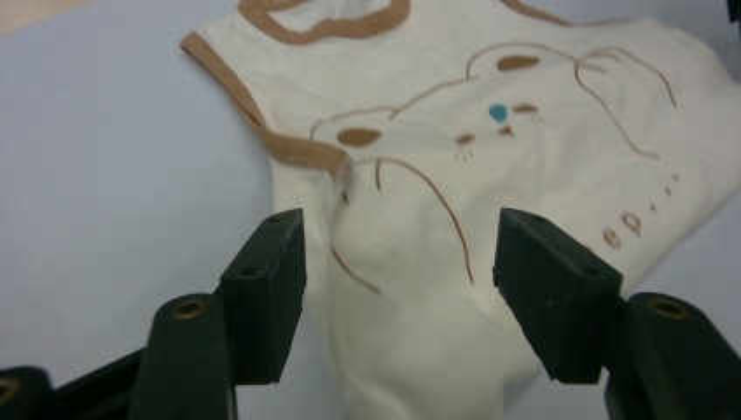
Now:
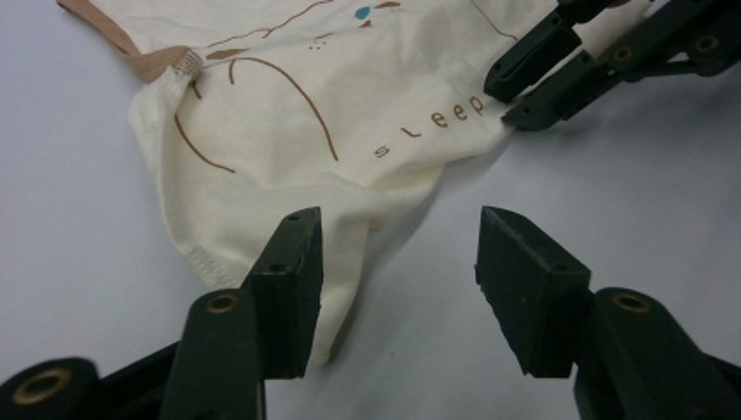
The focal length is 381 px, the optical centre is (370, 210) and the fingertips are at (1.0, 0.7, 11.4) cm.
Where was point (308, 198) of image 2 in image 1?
[444, 325]
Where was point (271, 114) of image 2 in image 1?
[415, 229]
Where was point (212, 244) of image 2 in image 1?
[360, 377]
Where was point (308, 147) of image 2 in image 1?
[447, 267]
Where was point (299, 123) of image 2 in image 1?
[440, 239]
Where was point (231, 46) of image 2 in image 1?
[357, 124]
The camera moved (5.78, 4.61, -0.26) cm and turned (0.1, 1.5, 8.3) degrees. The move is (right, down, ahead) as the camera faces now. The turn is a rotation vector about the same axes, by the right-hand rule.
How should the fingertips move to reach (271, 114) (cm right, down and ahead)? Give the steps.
Match in image 1: (415, 229)
Lens distortion: small
Corrected for the turn = (415, 229) rotated by (-0.1, -1.5, -8.3) degrees = (407, 224)
Shift in x = 407 − 271 = 136 px
Pixels from centre = 407 − 370 = 37 px
Depth = (focal length × move right − pixels from centre × move ahead) / shift = (381 × 5.78 − 37 × (-0.26)) / 136 = (2202.18 − (-9.62)) / 136 = 2211.8 / 136 = 16.3 cm
Right of the camera = (x − centre x) × depth / focal length = (271 − 370) × 16.3 / 381 = -4.2 cm
Down from the camera = (y − centre y) × depth / focal length = (114 − 210) × 16.3 / 381 = -4.1 cm
From the fingertips = (right, down, depth) − fingertips = (-4.2, -4.1, 16.3) − (1.0, 0.7, 11.4) = (-5.2, -4.8, 4.9) cm
If I closed now, would that point be between the fingertips? no
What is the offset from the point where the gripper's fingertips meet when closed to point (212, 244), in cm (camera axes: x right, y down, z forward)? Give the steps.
Match in image 1: (360, 377)
Lens distortion: small
Corrected for the turn = (360, 377) rotated by (-0.1, -1.5, -8.3) degrees = (374, 378)
Shift in x = 374 − 212 = 162 px
Pixels from centre = 374 − 370 = 4 px
Depth = (focal length × move right − pixels from centre × move ahead) / shift = (381 × 5.78 − 4 × (-0.26)) / 162 = (2202.18 − (-1.04)) / 162 = 2203.22 / 162 = 13.6 cm
Right of the camera = (x − centre x) × depth / focal length = (212 − 370) × 13.6 / 381 = -5.6 cm
Down from the camera = (y − centre y) × depth / focal length = (244 − 210) × 13.6 / 381 = 1.2 cm
From the fingertips = (right, down, depth) − fingertips = (-5.6, 1.2, 13.6) − (1.0, 0.7, 11.4) = (-6.6, 0.5, 2.2) cm
If I closed now, would that point be between the fingertips? no
